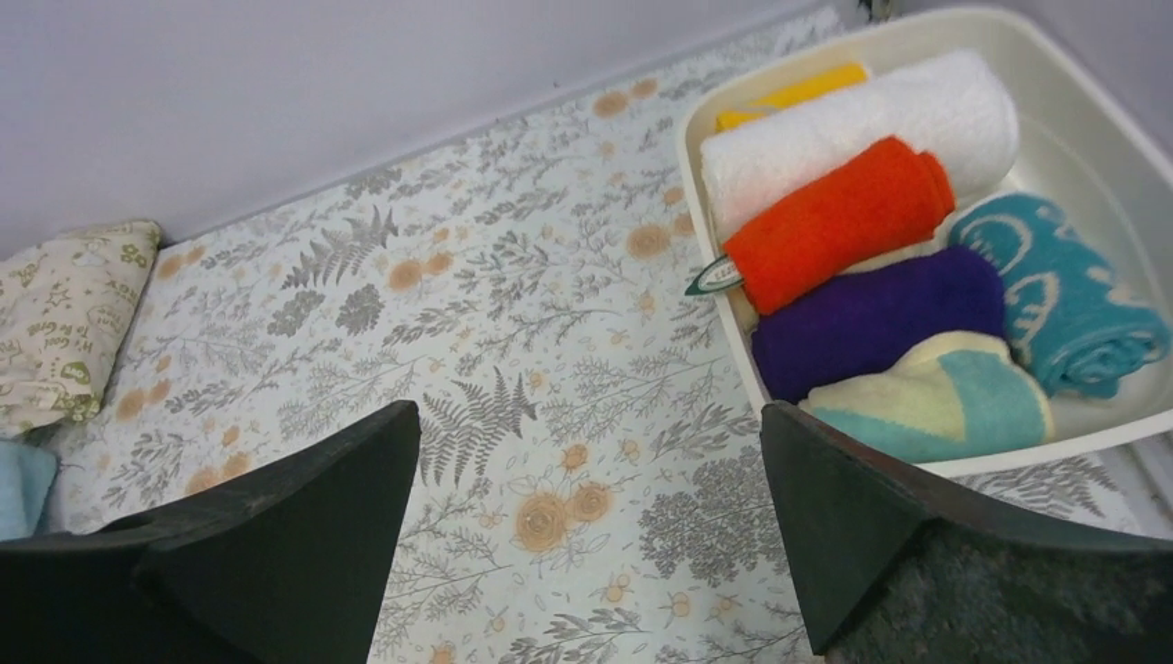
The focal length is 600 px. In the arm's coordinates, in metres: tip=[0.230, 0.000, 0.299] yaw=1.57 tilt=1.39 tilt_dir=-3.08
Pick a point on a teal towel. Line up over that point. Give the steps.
Teal towel: pixel (1085, 331)
Going straight down, the gripper lands at: (733, 570)
Error right in the picture ≈ 0.213 m
Error up in the picture ≈ 0.105 m
Picture right, in the arm's axes = (cos(yaw), sin(yaw)) = (cos(1.57), sin(1.57)) = (0.001, 1.000)
Picture up, in the arm's axes = (-sin(yaw), cos(yaw)) = (-1.000, 0.001)
Move = error right · picture right + error up · picture up = 0.213 · (0.001, 1.000) + 0.105 · (-1.000, 0.001) = (-0.105, 0.213) m
Target = tip + move = (0.230, 0.000) + (-0.105, 0.213) = (0.125, 0.213) m
Length of the move = √((-0.105)² + 0.213²) = 0.237 m
Lined up before moving (within 0.02 m)? 0.237 ≥ 0.02, so no
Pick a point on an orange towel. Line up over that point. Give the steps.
Orange towel: pixel (869, 210)
Going straight down, the gripper lands at: (733, 570)
Error right in the picture ≈ 0.118 m
Error up in the picture ≈ 0.195 m
Picture right, in the arm's axes = (cos(yaw), sin(yaw)) = (cos(1.57), sin(1.57)) = (0.001, 1.000)
Picture up, in the arm's axes = (-sin(yaw), cos(yaw)) = (-1.000, 0.001)
Move = error right · picture right + error up · picture up = 0.118 · (0.001, 1.000) + 0.195 · (-1.000, 0.001) = (-0.195, 0.118) m
Target = tip + move = (0.230, 0.000) + (-0.195, 0.118) = (0.035, 0.118) m
Length of the move = √((-0.195)² + 0.118²) = 0.228 m
Lined up before moving (within 0.02 m)? 0.228 ≥ 0.02, so no
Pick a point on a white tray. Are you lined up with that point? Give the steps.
White tray: pixel (1093, 165)
Going straight down, the gripper lands at: (733, 570)
Error right in the picture ≈ 0.275 m
Error up in the picture ≈ 0.243 m
Picture right, in the arm's axes = (cos(yaw), sin(yaw)) = (cos(1.57), sin(1.57)) = (0.001, 1.000)
Picture up, in the arm's axes = (-sin(yaw), cos(yaw)) = (-1.000, 0.001)
Move = error right · picture right + error up · picture up = 0.275 · (0.001, 1.000) + 0.243 · (-1.000, 0.001) = (-0.243, 0.275) m
Target = tip + move = (0.230, 0.000) + (-0.243, 0.275) = (-0.013, 0.275) m
Length of the move = √((-0.243)² + 0.275²) = 0.367 m
Lined up (within 0.02 m)? 0.367 ≥ 0.02, so no
